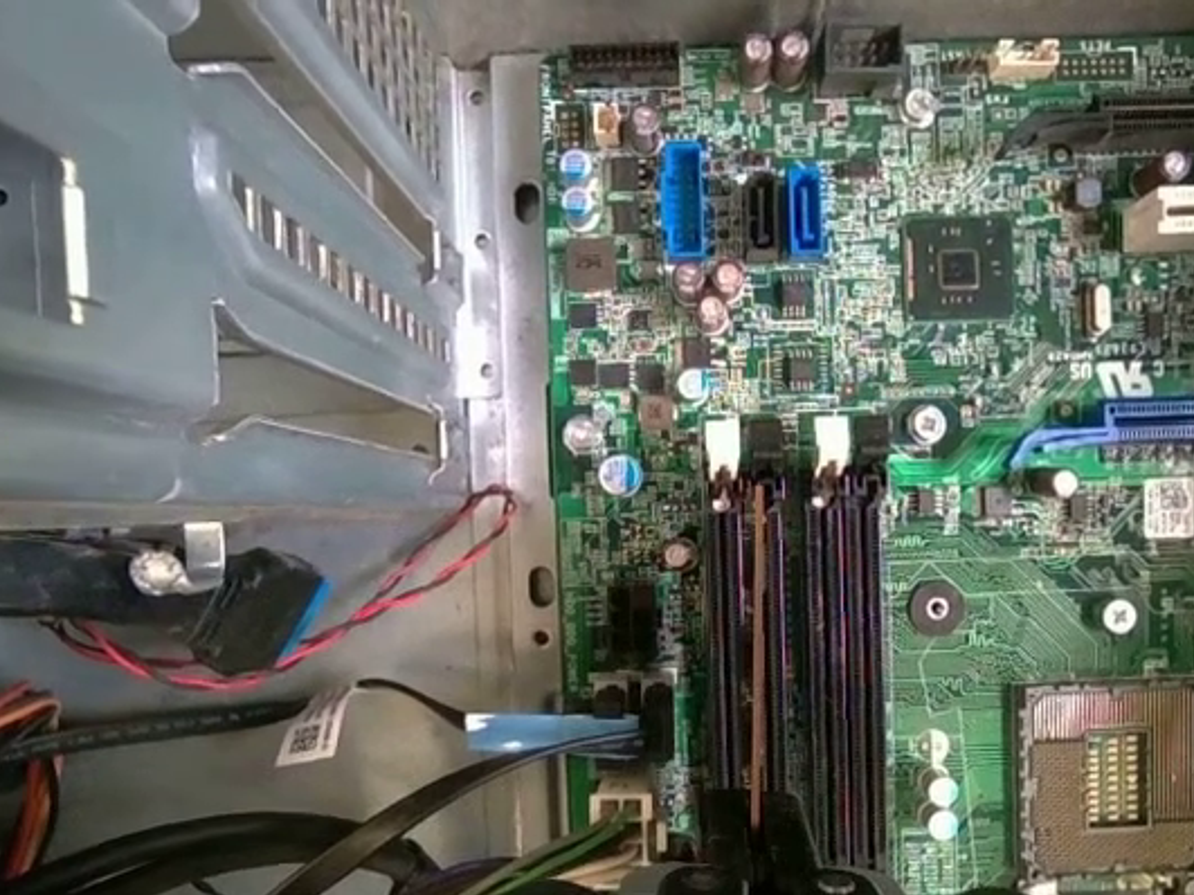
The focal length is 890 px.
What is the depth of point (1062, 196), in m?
0.19
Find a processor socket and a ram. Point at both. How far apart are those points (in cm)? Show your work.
Processor socket: pixel (1114, 776), depth ≈ 19.2 cm
Ram: pixel (758, 653), depth ≈ 17.5 cm
Difference across the image ≈ 8.4 cm
Depth difference = 19.2 − 17.5 = 1.7 cm
Total distance = √(difference across the image² + depth difference²) = √(8.4² + 1.7²) = 8.6 cm
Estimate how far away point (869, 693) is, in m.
0.18
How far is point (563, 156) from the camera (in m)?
0.18
